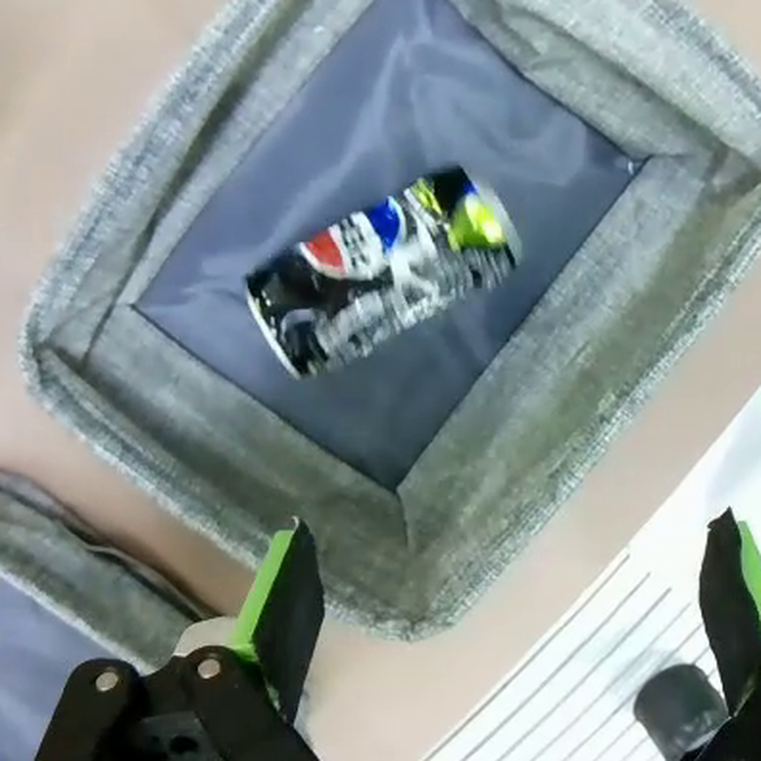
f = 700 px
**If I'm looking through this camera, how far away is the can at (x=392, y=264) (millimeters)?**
288

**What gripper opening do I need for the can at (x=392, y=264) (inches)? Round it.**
2

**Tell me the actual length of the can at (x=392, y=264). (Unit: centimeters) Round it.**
12

